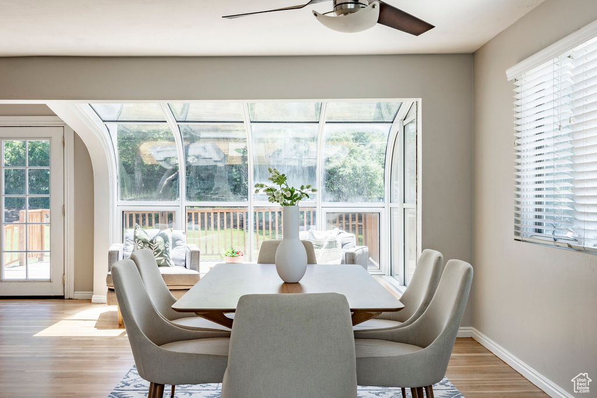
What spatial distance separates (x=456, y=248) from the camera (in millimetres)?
3854

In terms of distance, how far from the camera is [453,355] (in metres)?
3.40

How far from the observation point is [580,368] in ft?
7.89

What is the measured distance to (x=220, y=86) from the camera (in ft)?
12.7

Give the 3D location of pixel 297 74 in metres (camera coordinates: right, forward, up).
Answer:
(-0.01, 3.87, 1.08)

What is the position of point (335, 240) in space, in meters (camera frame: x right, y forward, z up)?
(0.43, 5.18, -0.48)

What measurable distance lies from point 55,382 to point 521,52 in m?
3.84

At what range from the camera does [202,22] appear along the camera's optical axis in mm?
3080

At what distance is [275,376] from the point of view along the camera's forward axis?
57.6 inches

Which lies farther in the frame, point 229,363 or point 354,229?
point 354,229

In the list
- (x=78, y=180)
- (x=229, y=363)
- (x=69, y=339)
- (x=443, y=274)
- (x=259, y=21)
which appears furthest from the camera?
(x=78, y=180)

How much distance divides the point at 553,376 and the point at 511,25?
236cm

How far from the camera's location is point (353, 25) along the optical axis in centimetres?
202

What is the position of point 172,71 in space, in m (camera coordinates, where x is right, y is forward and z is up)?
(-1.09, 3.88, 1.11)

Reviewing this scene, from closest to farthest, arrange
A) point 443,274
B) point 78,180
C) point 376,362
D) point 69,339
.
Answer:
point 376,362
point 443,274
point 69,339
point 78,180

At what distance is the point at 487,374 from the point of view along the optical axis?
3.02 metres

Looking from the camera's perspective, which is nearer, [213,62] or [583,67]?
[583,67]

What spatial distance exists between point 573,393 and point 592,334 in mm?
392

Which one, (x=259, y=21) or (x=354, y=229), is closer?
(x=259, y=21)

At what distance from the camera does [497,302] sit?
341 cm

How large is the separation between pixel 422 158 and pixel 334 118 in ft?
6.15

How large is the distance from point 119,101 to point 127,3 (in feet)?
4.26

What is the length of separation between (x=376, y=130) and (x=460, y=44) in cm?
210
